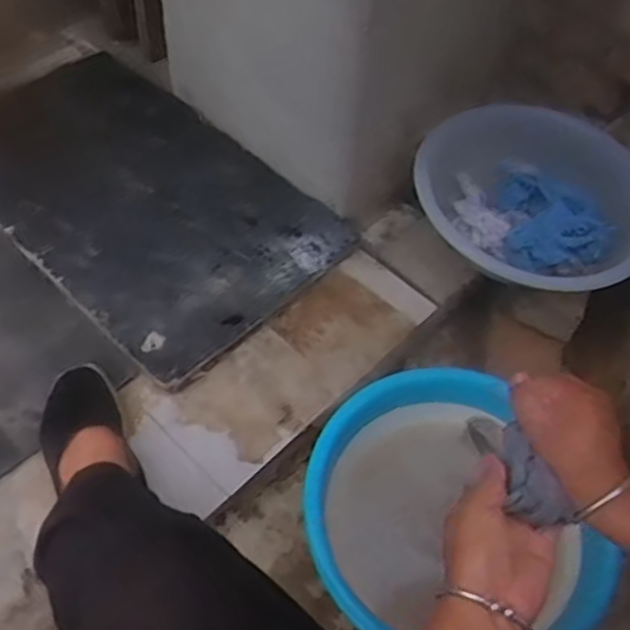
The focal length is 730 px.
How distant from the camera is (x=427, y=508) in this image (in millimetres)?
943

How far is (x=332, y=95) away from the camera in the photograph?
0.90 metres

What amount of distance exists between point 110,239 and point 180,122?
23.4 centimetres

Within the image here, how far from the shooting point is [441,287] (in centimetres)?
101.6

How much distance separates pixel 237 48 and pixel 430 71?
463mm

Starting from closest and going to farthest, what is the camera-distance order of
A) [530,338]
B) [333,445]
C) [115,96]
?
[333,445] → [530,338] → [115,96]

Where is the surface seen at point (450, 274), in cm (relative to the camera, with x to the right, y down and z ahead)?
(18.8, -5.6, 101.4)

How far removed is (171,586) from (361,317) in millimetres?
572

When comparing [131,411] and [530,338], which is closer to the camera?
[131,411]

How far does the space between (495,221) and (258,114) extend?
1.149 ft

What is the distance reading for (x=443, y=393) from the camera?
0.88 meters

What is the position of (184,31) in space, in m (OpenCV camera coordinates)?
(-0.179, -0.390, 1.009)

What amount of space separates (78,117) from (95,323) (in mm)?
376

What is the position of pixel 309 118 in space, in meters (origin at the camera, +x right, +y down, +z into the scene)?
(-0.007, -0.255, 0.949)

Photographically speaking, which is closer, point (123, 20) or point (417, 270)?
point (417, 270)

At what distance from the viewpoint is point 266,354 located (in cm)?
91.4

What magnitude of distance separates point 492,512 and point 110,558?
0.26 meters

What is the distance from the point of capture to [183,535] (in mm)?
444

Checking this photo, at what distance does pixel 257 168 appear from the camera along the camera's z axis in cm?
105.7

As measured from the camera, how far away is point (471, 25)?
3.738 ft

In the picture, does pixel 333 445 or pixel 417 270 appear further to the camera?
pixel 417 270

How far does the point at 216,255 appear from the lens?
3.194 feet

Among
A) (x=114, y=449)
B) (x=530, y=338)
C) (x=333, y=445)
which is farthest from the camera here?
(x=530, y=338)
